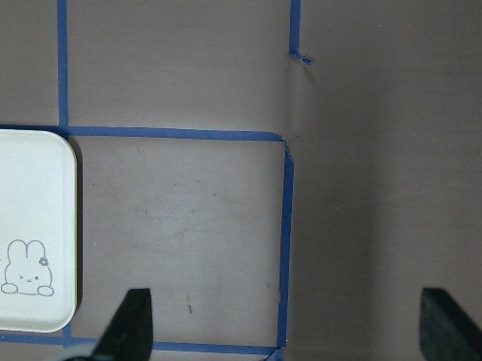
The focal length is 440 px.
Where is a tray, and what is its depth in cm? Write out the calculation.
Location: (11, 177)
Endpoints: (12, 130), (12, 330)
Size in pixels = 330 − 130 = 200 px
Physical size ≈ 22.6 cm
Distance from the camera = focal length × physical size ÷ size in pixels = 440 × 22.6 ÷ 200 = 49.7 cm
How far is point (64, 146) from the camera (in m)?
0.47
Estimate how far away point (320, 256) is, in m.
0.48
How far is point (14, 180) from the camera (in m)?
0.47
